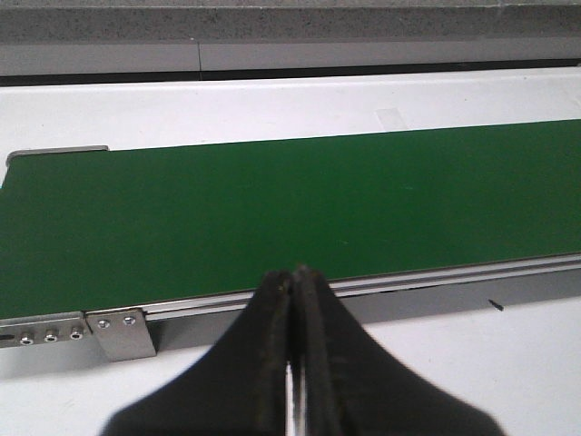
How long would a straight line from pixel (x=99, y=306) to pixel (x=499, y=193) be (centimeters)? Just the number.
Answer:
31.6
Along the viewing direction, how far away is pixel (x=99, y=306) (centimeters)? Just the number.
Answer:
28.2
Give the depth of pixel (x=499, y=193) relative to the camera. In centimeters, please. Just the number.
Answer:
37.3
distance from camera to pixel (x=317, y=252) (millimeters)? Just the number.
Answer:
321
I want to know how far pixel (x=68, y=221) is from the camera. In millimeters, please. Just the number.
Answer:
327
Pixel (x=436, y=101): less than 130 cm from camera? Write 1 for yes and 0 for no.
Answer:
1
